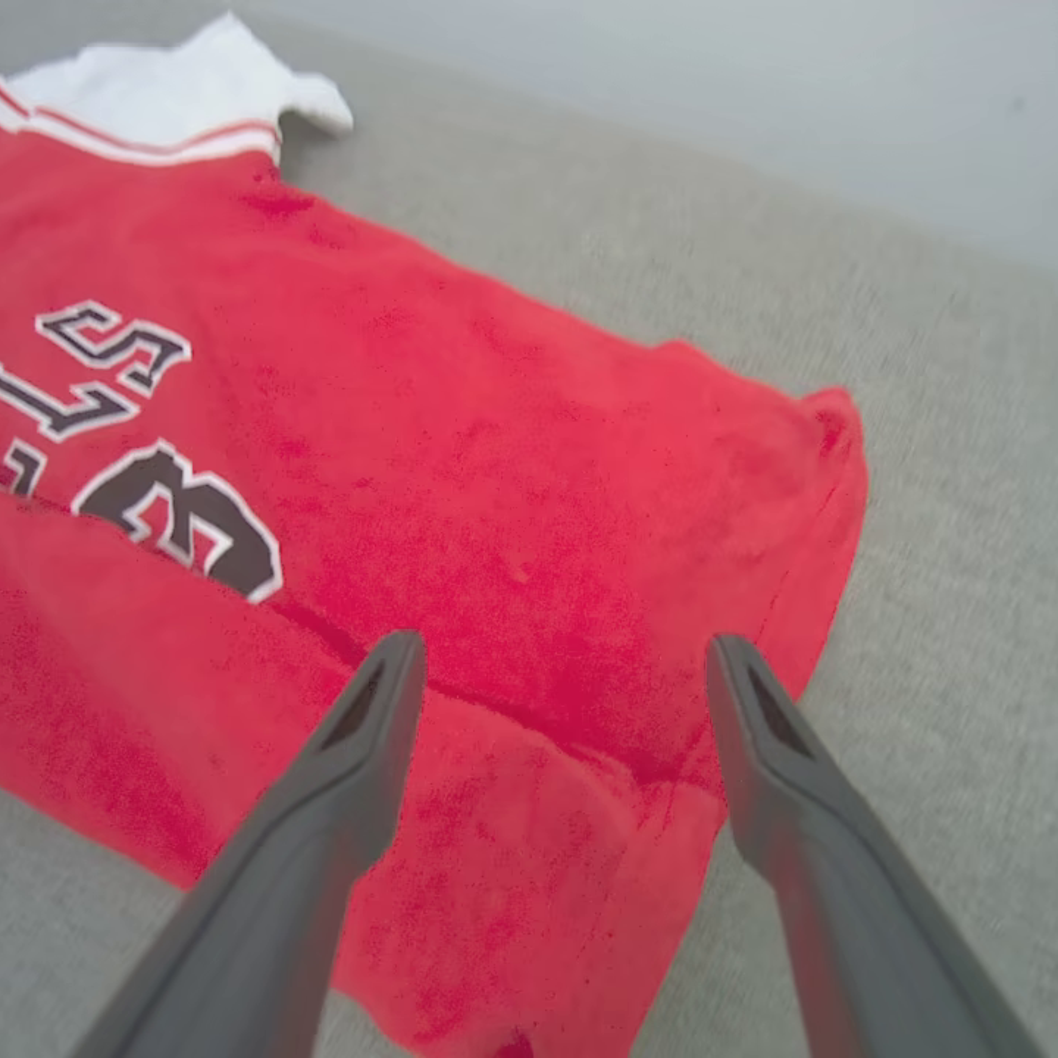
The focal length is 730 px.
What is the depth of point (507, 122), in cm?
33.8
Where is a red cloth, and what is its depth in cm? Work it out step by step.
Location: (498, 531)
Edges: (34, 806), (387, 229)
Size in pixels = √((387 − 34)² + (806 − 229)²) = 676 px
Actual size ≈ 21.9 cm
Depth = focal length × actual size / size in pixels = 730 × 21.9 / 676 = 23.6 cm
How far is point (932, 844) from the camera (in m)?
0.189
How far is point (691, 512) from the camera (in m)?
0.213
